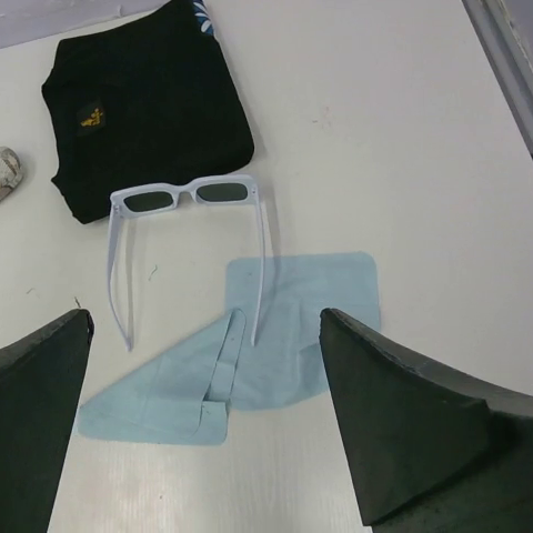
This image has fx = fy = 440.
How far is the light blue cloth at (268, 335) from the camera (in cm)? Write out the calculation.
True size ~ 24.1 cm
Endpoints: (158, 442), (354, 253)
Size in pixels = sqrt((354 - 158)**2 + (442 - 253)**2) = 272 px
Depth = focal length * true size / size in pixels = 440 * 24.1 / 272 = 39.0 cm
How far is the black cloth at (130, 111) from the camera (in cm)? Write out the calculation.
True size ~ 21.5 cm
Endpoints: (57, 139), (230, 75)
Size in pixels = sqrt((230 - 57)**2 + (139 - 75)**2) = 184 px
Depth = focal length * true size / size in pixels = 440 * 21.5 / 184 = 51.4 cm
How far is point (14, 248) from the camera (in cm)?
47.9
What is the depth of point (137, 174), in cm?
45.3
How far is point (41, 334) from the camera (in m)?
0.12
